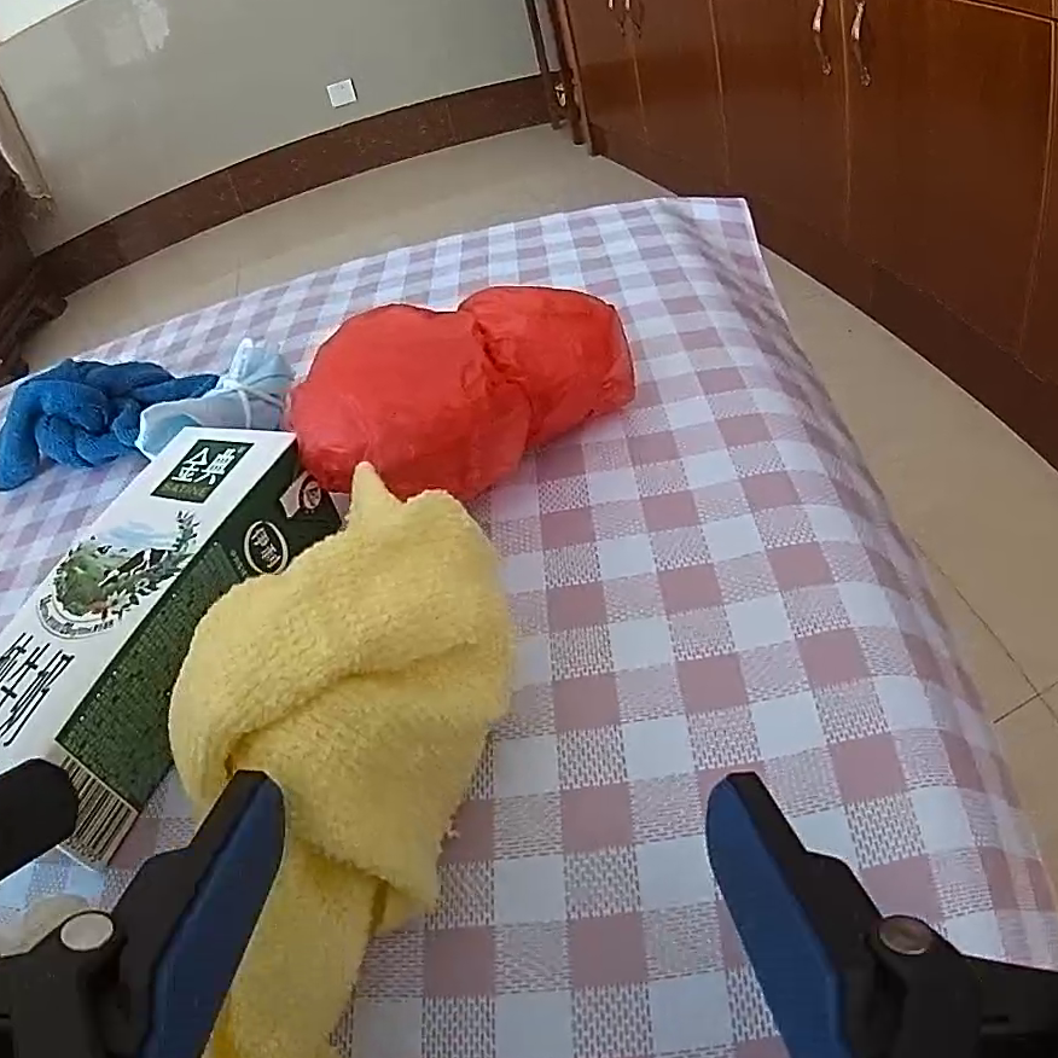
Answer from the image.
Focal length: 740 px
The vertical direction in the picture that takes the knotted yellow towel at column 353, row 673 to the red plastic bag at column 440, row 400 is up.
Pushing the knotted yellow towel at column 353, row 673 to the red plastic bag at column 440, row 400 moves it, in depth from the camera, farther
